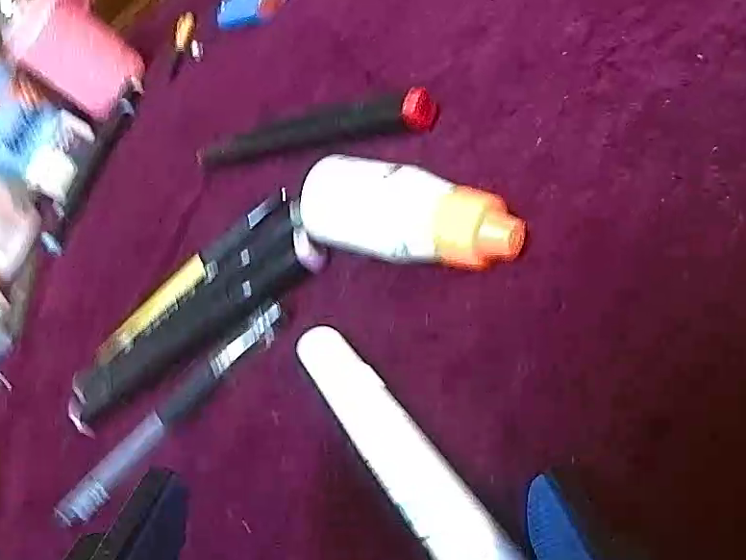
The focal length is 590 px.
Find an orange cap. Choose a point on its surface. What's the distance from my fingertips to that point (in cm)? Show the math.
Where the fingertips would meet: pixel (359, 481), depth: about 12.9 cm
Orange cap: pixel (473, 226), depth: about 14.9 cm
Ahead = object depth - fingertip depth = 14.9 - 12.9 = 2.0 cm
Right of the fingertips: about 3.0 cm
Down from the fingertips: about -6.0 cm
Distance = sqrt(ahead^2 + right^2 + down^2) = sqrt(2.0^2 + 3.0^2 + (-6.0)^2) = 7.0 cm
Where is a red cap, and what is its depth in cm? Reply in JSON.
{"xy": [420, 109], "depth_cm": 20.0}
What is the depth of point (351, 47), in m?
0.282
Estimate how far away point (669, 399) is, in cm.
11.3
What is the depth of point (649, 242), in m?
0.132
